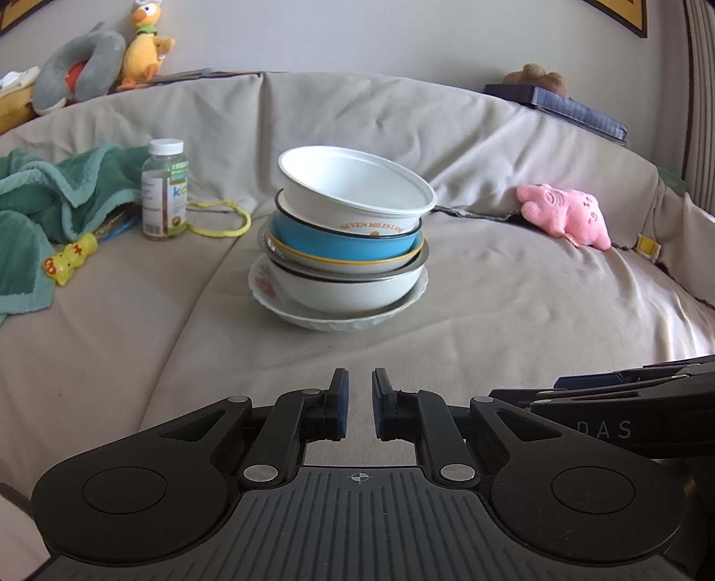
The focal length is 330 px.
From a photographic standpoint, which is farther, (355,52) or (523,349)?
(355,52)

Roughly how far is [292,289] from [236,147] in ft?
1.576

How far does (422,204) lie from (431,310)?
0.119m

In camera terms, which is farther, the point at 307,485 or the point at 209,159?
the point at 209,159

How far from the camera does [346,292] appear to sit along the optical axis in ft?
0.925

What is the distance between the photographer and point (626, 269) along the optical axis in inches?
19.61

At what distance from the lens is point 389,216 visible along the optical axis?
0.257m

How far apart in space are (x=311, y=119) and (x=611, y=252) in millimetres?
702

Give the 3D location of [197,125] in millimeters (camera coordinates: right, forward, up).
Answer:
(-338, 576, 356)

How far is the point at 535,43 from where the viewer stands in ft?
2.267

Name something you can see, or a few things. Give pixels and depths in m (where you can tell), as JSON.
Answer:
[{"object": "crumpled green towel", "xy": [53, 197]}, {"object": "beige fabric-covered sofa seat", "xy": [513, 313], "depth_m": 0.366}, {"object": "small yellow toy", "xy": [70, 259]}, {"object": "pink plush toy", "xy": [565, 214], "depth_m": 0.609}, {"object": "shallow white scalloped plate", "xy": [333, 322], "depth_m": 0.296}, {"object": "white cap", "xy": [166, 147], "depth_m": 0.412}]

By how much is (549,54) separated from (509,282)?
86.9 cm

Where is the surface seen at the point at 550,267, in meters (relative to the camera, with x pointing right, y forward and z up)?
(0.313, 0.482, 0.045)

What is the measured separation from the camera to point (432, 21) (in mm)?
671

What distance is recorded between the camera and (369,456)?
214 mm

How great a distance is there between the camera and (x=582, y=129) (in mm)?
620

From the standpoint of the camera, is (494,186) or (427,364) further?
(494,186)

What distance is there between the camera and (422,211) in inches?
10.67
